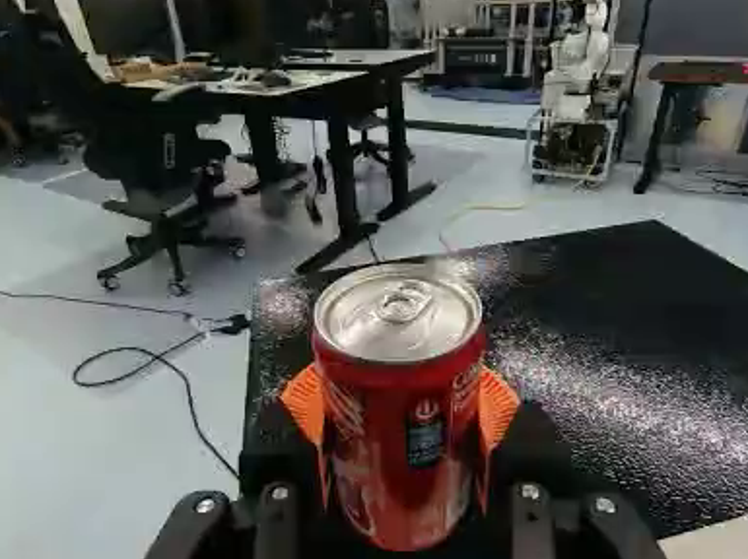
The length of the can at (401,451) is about 11.4 centimeters.
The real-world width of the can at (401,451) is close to 5.1 centimeters.
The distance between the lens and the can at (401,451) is 15.2 centimeters.
